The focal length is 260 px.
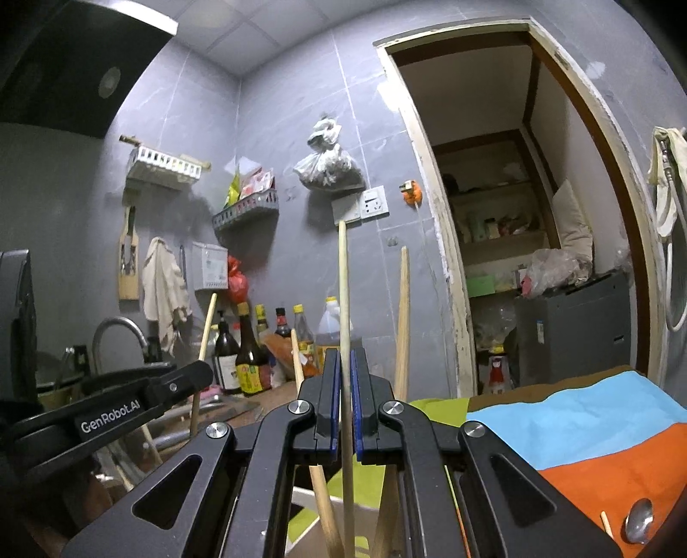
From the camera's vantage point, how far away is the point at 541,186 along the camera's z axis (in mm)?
1392

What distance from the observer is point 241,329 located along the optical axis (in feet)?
2.298

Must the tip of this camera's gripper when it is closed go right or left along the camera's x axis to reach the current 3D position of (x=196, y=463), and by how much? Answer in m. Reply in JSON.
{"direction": "left", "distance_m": 0.041}

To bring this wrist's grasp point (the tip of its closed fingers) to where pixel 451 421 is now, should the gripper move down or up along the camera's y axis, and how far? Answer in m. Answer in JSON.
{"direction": "down", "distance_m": 0.170}

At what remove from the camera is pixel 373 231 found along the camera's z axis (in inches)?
28.87

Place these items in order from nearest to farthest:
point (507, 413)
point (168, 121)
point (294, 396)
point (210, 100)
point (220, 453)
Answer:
1. point (220, 453)
2. point (507, 413)
3. point (294, 396)
4. point (168, 121)
5. point (210, 100)

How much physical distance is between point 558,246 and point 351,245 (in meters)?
1.595

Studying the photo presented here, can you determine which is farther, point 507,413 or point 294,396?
point 294,396

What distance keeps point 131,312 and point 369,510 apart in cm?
76.7

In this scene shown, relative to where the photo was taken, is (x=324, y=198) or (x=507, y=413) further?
(x=324, y=198)

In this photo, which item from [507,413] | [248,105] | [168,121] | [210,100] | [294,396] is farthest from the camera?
[248,105]

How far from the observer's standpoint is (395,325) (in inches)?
27.67

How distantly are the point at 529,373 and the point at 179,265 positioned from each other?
1.586 meters

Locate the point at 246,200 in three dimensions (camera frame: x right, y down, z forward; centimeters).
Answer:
(-31.4, -28.8, 81.1)

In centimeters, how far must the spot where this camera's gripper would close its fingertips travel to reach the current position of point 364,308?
61.7

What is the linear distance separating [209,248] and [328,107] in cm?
65.7

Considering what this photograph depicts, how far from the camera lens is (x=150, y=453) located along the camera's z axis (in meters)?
0.305

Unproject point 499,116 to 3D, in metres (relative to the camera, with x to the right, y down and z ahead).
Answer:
(1.237, -1.330, 1.463)

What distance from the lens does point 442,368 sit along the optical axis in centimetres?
64.5

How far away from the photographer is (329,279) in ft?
2.606

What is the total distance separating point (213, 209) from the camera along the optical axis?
903 millimetres

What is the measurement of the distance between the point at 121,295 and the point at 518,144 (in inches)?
96.11

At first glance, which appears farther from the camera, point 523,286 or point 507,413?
point 523,286

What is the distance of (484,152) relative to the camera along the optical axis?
1.661 metres

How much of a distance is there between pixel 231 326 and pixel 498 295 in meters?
1.659

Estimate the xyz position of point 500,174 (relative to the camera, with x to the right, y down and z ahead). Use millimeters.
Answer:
(1225, -860, 1617)

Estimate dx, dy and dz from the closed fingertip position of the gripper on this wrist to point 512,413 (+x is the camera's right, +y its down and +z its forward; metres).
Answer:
(0.248, 0.148, 0.161)
